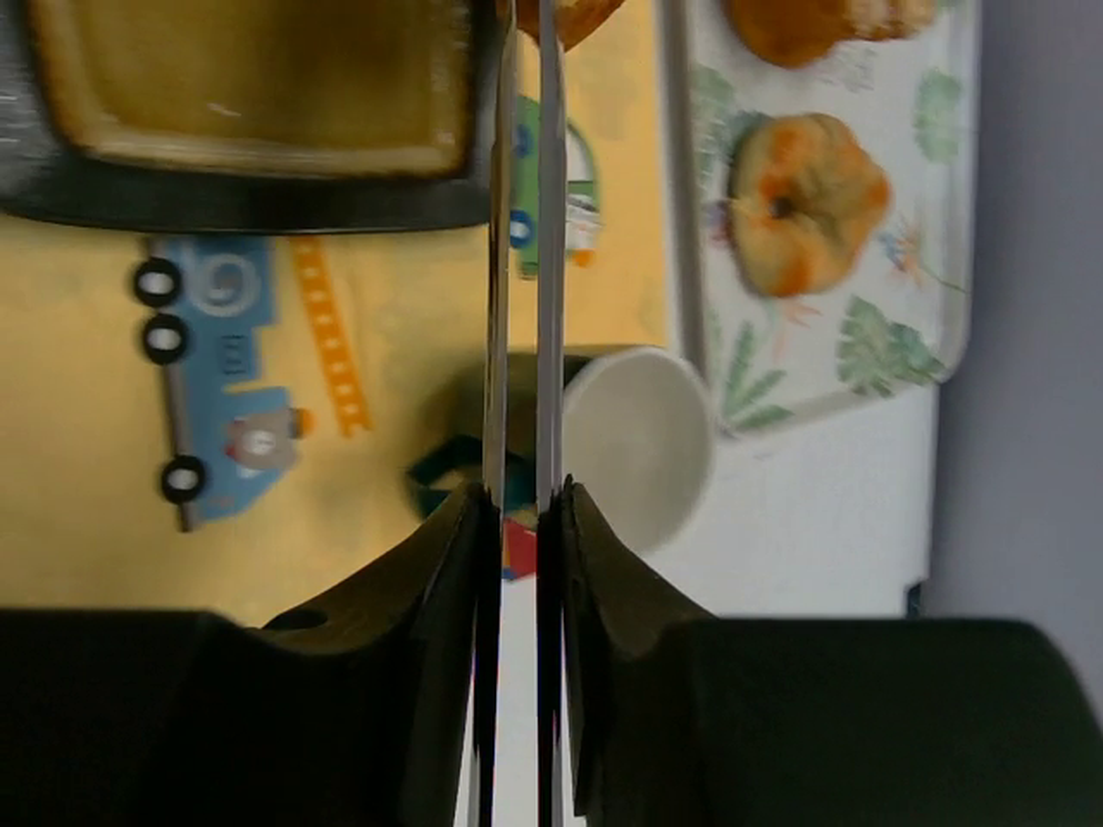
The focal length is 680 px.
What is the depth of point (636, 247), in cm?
38.0
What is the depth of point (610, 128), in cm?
36.0
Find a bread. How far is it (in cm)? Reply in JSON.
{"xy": [810, 190], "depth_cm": 40.4}
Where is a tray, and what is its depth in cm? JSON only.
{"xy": [786, 362], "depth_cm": 45.9}
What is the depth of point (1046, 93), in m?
0.503
